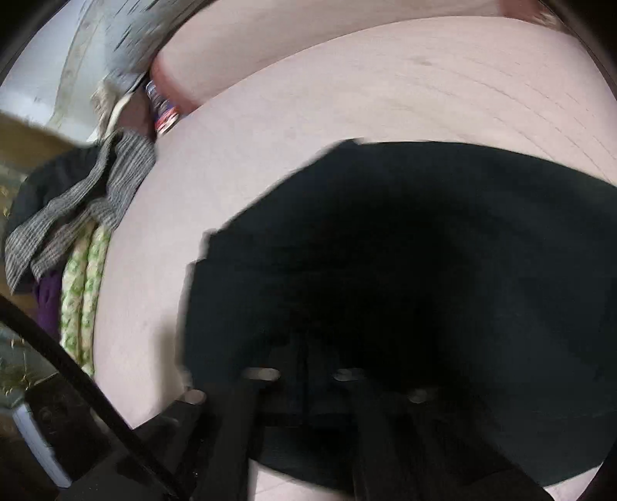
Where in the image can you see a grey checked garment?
(77, 208)

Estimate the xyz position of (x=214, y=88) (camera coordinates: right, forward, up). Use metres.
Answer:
(-0.202, 0.391, 0.399)

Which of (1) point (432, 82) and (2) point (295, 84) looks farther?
(2) point (295, 84)

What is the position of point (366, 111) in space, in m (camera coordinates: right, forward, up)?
(0.051, 0.161, 0.129)

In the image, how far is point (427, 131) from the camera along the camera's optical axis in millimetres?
130

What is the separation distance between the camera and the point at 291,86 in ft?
0.75

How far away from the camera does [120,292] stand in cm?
36.7

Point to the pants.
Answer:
(405, 251)

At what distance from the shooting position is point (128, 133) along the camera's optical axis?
0.41m

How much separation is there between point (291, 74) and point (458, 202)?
26.9 centimetres

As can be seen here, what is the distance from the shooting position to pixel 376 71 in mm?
166

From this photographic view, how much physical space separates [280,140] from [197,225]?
12.9cm

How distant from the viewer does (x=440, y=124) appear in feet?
0.41

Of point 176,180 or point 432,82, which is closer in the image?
point 432,82

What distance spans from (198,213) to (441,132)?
253 mm

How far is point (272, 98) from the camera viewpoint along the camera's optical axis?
9.45 inches

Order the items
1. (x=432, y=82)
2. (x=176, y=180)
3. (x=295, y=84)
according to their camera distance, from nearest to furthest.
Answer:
(x=432, y=82) < (x=295, y=84) < (x=176, y=180)

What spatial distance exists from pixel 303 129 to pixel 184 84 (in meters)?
0.45

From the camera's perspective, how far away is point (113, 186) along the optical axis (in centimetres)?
46.2

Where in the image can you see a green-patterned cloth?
[78, 292]
